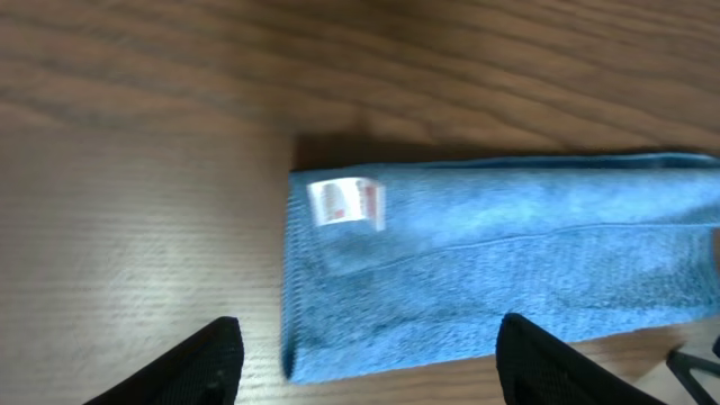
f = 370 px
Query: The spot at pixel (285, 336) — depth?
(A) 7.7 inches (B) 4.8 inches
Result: (A) 7.7 inches
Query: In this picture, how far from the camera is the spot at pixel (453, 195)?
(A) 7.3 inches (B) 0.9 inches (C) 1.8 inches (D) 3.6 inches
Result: (A) 7.3 inches
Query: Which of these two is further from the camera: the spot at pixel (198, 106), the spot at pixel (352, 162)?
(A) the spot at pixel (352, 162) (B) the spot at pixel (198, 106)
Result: (A) the spot at pixel (352, 162)
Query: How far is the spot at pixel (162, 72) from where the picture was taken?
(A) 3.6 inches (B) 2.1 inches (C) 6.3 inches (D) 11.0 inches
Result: (C) 6.3 inches
